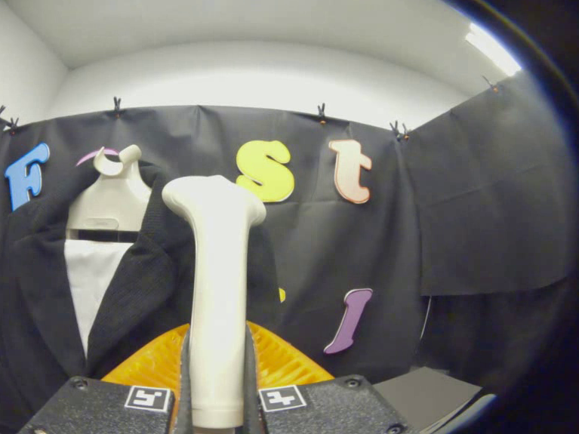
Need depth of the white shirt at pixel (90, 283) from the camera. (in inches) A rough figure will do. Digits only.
7
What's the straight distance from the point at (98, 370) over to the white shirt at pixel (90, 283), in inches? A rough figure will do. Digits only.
4
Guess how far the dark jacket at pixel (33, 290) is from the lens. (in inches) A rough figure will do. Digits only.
5
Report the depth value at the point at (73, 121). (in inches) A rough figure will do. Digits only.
23
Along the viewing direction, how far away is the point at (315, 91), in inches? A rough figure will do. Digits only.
38
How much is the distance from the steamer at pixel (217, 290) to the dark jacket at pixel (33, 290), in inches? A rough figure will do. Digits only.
9
